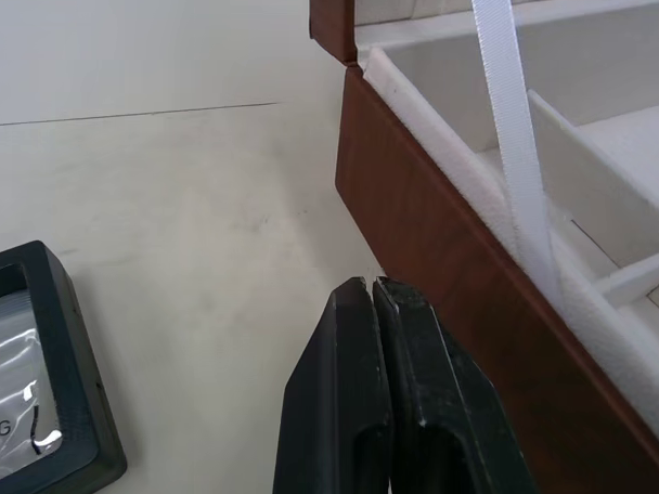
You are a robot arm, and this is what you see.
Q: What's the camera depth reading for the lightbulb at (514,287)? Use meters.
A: lightbulb not found
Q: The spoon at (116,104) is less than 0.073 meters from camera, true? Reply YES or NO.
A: not found
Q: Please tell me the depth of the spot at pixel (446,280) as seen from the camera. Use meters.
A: 0.112 meters
